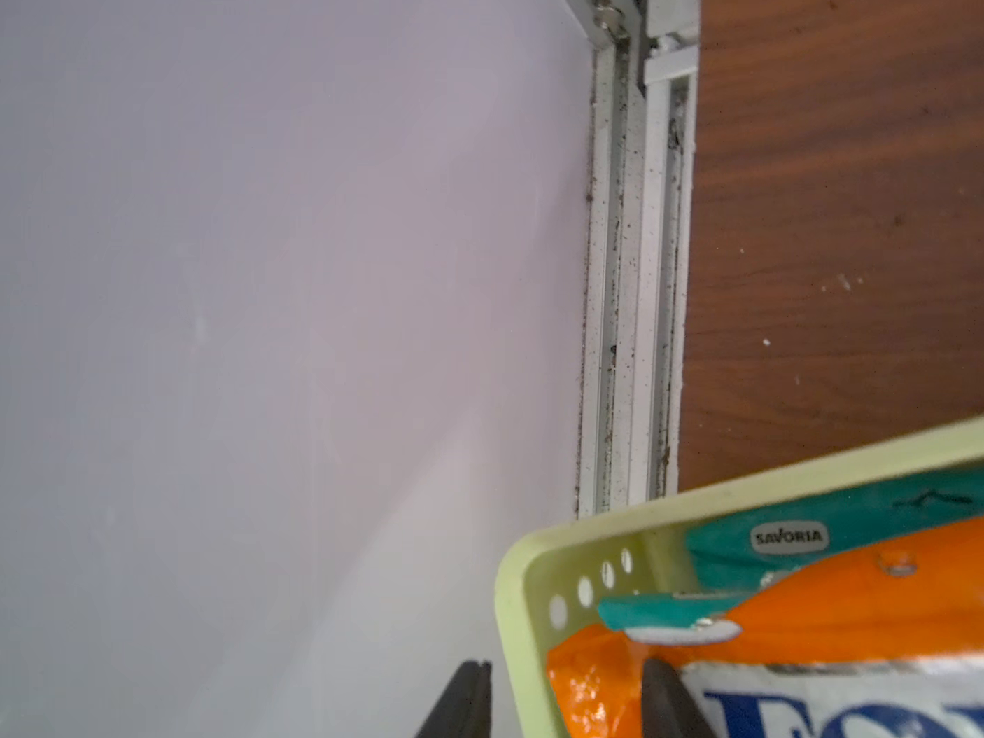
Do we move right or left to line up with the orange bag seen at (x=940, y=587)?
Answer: Right.
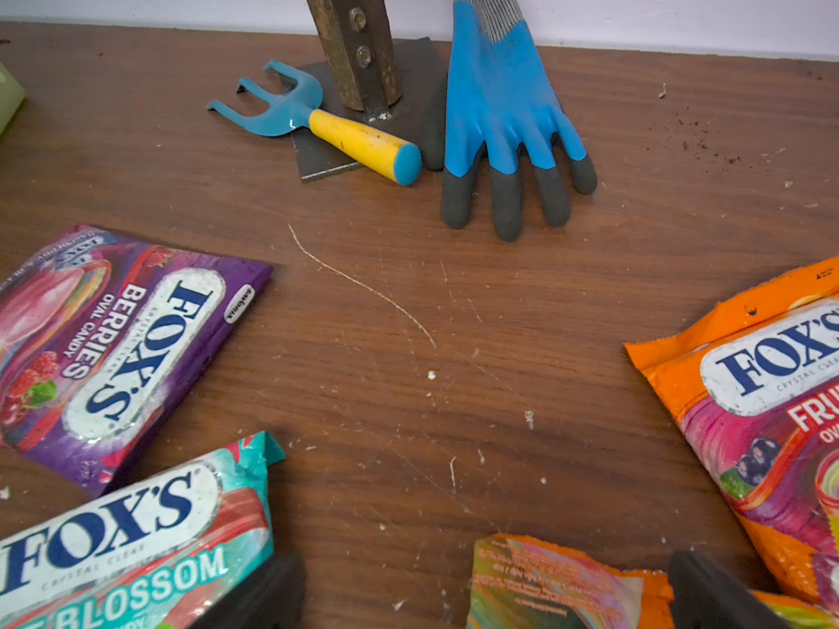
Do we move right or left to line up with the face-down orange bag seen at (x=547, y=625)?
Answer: Right.
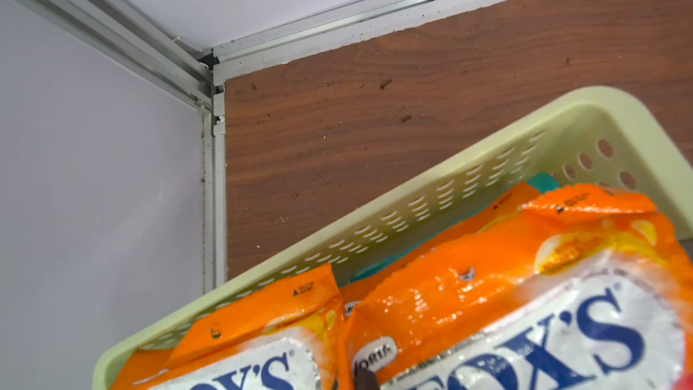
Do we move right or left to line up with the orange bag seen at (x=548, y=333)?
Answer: Right.
